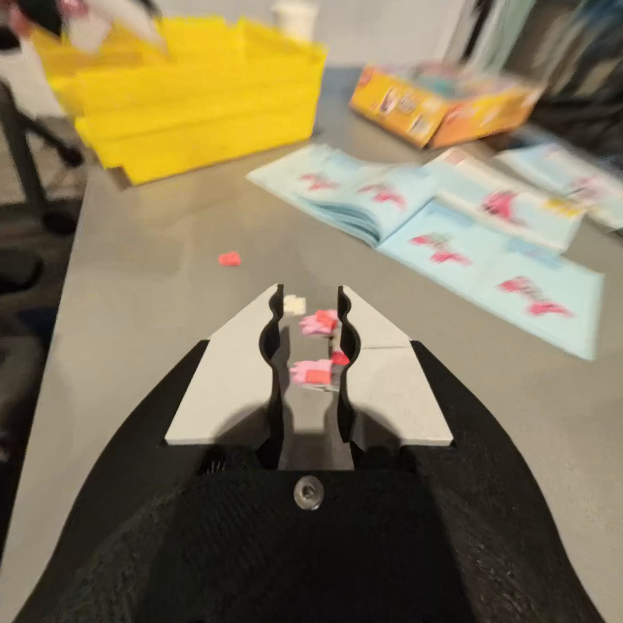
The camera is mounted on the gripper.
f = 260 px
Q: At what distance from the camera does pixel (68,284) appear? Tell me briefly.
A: Estimated at 21.5 centimeters.
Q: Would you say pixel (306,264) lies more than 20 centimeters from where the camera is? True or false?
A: true
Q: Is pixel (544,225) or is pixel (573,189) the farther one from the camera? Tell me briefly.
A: Farther: pixel (573,189)
